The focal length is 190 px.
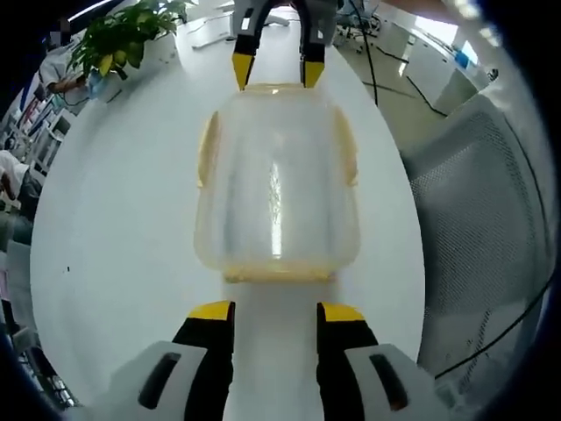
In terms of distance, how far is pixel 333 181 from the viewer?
20.2 centimetres

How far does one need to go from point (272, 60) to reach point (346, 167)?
12.25 inches

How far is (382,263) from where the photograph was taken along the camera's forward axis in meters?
0.173

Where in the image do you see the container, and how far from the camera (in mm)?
(275,184), 201 mm

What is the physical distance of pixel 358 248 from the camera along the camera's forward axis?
178 millimetres

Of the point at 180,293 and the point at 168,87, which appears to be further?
the point at 168,87

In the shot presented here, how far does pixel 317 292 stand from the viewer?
167 mm

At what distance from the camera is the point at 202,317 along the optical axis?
0.082m

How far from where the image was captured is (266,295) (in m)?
0.167

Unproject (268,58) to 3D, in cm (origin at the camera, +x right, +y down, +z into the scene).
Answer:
(-2.3, -36.0, 30.4)

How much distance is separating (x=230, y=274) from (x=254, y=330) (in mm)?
62

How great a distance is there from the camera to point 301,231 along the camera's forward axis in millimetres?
185

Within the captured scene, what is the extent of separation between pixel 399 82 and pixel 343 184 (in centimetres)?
267.9

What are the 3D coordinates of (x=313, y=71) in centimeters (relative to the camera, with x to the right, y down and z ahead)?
(3.6, -15.1, 14.6)

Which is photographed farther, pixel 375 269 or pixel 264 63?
pixel 264 63

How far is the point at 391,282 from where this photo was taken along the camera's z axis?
0.166m

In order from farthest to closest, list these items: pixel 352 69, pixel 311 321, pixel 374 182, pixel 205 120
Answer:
pixel 352 69
pixel 205 120
pixel 374 182
pixel 311 321

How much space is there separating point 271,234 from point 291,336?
0.105 m
